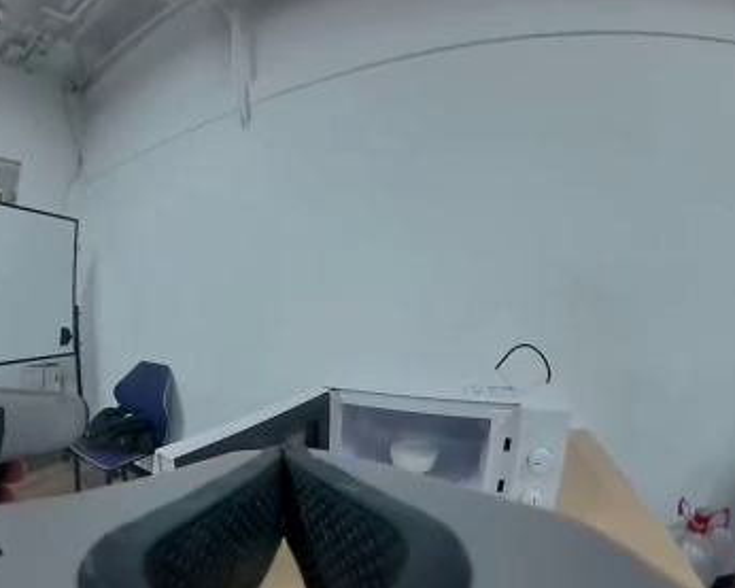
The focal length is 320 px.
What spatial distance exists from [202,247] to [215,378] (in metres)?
0.612

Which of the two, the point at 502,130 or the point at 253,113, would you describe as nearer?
the point at 502,130

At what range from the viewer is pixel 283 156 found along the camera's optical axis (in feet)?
3.962

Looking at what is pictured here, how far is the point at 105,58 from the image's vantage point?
1.426 m

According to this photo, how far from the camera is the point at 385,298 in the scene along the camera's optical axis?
1106 millimetres

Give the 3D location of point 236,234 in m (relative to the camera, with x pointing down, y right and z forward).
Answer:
(-0.256, -0.548, 1.267)

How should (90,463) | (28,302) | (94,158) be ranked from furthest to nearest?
(94,158) → (28,302) → (90,463)

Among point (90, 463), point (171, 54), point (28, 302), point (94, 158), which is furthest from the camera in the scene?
point (94, 158)

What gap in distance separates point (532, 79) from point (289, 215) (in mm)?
1010

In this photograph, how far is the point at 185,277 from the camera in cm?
134.9

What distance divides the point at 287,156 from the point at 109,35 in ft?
6.079

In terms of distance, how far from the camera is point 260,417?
42.1 cm

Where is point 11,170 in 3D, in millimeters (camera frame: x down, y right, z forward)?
(-840, -2298, 1221)

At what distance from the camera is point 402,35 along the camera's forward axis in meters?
1.078

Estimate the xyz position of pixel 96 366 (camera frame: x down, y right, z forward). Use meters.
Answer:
(0.494, -1.718, 1.579)

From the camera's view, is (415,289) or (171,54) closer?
(415,289)

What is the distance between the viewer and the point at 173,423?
4.542 feet

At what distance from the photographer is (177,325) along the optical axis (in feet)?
4.482

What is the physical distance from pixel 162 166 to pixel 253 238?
0.781 meters

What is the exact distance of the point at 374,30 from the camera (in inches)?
43.68

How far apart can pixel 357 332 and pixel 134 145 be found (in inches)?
67.75

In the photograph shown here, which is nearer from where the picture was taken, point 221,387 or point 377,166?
point 377,166

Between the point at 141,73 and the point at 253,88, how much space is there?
1.066m
